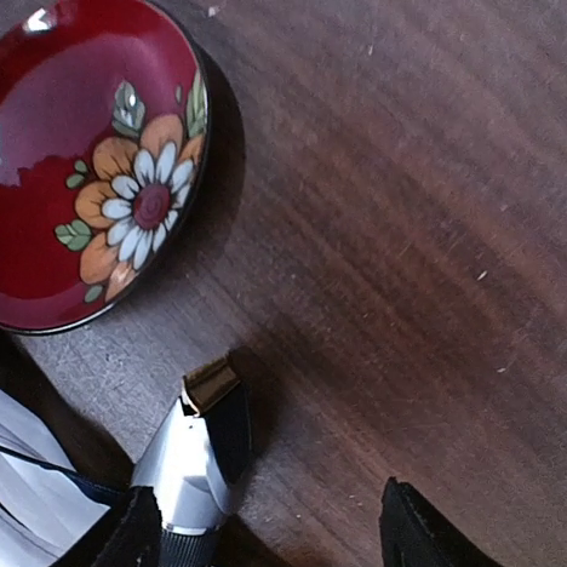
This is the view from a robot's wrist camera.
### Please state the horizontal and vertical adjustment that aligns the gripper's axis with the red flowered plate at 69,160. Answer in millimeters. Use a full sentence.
In the gripper's frame, pointing the fingers straight at the red flowered plate at 69,160 calls for a shift of 86 mm to the left and 74 mm up.

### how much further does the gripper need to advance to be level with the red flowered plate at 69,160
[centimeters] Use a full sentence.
Projected onto the approach axis, the distance from the fingertips to the red flowered plate at 69,160 comes to 10.5 cm.

